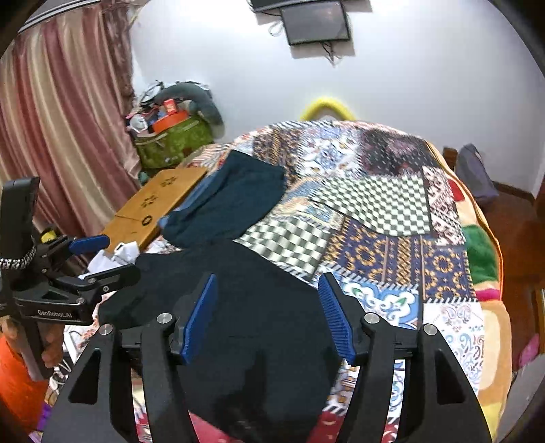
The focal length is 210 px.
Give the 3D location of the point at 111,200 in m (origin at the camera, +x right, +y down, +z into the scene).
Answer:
(-1.261, -0.201, 1.367)

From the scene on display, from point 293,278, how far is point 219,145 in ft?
3.309

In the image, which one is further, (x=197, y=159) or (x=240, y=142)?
(x=197, y=159)

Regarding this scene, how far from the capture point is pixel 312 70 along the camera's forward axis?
109.6 cm

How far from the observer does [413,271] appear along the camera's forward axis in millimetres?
285

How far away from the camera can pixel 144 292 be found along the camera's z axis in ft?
0.957

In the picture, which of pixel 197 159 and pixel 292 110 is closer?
pixel 197 159

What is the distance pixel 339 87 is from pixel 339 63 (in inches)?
6.90

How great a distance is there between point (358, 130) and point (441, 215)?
0.428 meters

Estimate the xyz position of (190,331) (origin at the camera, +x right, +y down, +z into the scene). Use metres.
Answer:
(-0.030, 0.041, 0.071)

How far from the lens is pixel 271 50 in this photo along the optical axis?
1.072 metres

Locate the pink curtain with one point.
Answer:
(61,130)

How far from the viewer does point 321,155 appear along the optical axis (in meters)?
0.625

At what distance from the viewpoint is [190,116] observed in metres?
1.469

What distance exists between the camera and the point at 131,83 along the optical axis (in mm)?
1389

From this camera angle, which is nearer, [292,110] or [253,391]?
[253,391]

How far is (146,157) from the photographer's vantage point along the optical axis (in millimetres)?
1593

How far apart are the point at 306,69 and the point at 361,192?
1159 millimetres
